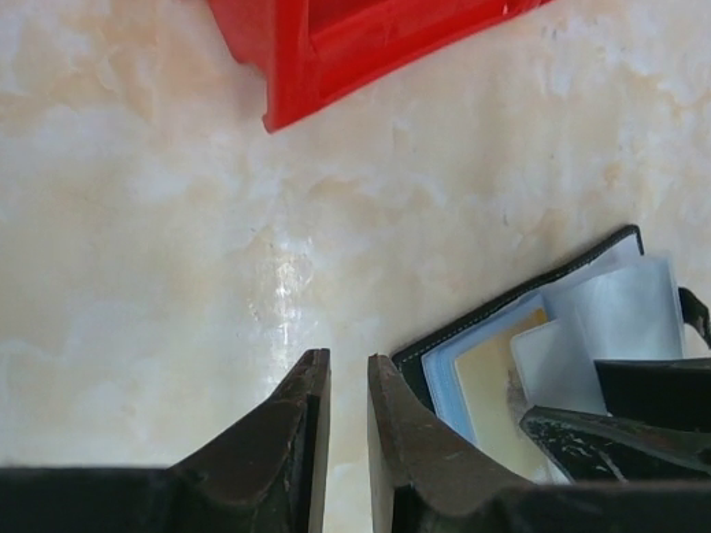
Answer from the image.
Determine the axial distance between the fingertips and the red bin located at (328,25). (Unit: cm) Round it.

Along where the gripper points, the separation between its tips and the red bin is 8 centimetres.

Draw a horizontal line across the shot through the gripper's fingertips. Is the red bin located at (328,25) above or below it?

The red bin located at (328,25) appears above the gripper's fingertips in the shot.

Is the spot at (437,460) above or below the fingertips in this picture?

In the picture, the spot at (437,460) is below the fingertips.

